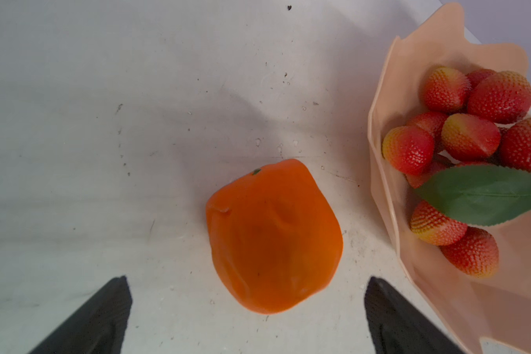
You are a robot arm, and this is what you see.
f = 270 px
To be level with the orange at (274, 231), the gripper must still advance 3 centimetres.
Along the tool axis, the fruit bowl at (491, 308) sits beyond the tool tip by 7 centimetres.
The horizontal offset in the image from the tool tip to the orange at (274, 231) is 1 centimetre right.
The sideways correction needed to align the end effector with the leaf at (481, 195) is 16 centimetres right.
The lateral correction needed for the fruit bowl at (491, 308) is to the right.
